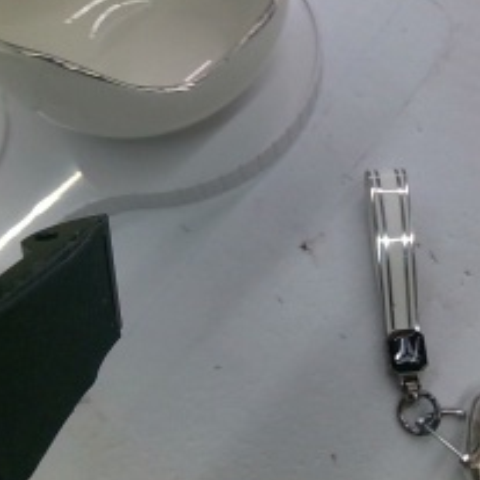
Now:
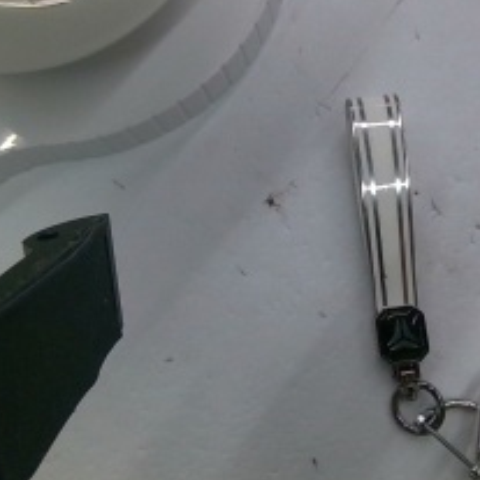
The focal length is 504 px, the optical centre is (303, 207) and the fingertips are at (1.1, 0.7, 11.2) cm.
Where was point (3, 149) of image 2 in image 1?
[103, 195]
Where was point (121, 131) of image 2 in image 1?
[194, 186]
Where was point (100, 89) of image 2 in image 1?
[179, 155]
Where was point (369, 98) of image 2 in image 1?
[383, 171]
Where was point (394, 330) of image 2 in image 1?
[400, 347]
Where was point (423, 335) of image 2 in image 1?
[423, 353]
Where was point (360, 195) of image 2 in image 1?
[375, 245]
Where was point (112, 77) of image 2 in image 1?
[188, 147]
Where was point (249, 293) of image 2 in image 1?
[284, 317]
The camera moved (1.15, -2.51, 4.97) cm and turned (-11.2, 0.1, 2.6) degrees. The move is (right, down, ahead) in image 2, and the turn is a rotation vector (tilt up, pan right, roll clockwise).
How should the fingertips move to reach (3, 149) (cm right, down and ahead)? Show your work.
Match in image 1: (103, 195)
Lens distortion: small
With the camera's turn undone = (103, 195) rotated by (11.2, -0.1, -2.6) degrees = (95, 104)
Parallax in x = 95 - 3 = 92 px
Pixels from centre = 95 - 303 = -208 px
Depth = (focal length * move right - pixels from centre * move ahead) / parallax = (504 * 1.15 - (-208) * 4.97) / 92 = (579.6 - (-1033.76)) / 92 = 1613.36 / 92 = 17.5 cm
Right of the camera = (x - centre x) * depth / focal length = (3 - 303) * 17.5 / 504 = -10.4 cm
Down from the camera = (y - centre y) * depth / focal length = (149 - 207) * 17.5 / 504 = -2.0 cm
Offset = (right, down, depth) - fingertips = (-10.4, -2.0, 17.5) - (1.1, 0.7, 11.2) = (-11.5, -2.7, 6.3) cm
Would closing now pinch that exact spot? no
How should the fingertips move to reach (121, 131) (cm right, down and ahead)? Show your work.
Match in image 1: (194, 186)
Lens distortion: small
With the camera's turn undone = (194, 186) rotated by (11.2, -0.1, -2.6) degrees = (187, 90)
Parallax in x = 187 - 121 = 66 px
Pixels from centre = 187 - 303 = -116 px
Depth = (focal length * move right - pixels from centre * move ahead) / parallax = (504 * 1.15 - (-116) * 4.97) / 66 = (579.6 - (-576.52)) / 66 = 1156.12 / 66 = 17.5 cm
Right of the camera = (x - centre x) * depth / focal length = (121 - 303) * 17.5 / 504 = -6.3 cm
Down from the camera = (y - centre y) * depth / focal length = (131 - 207) * 17.5 / 504 = -2.6 cm
Offset = (right, down, depth) - fingertips = (-6.3, -2.6, 17.5) - (1.1, 0.7, 11.2) = (-7.4, -3.3, 6.3) cm
Would closing now pinch that exact spot? no
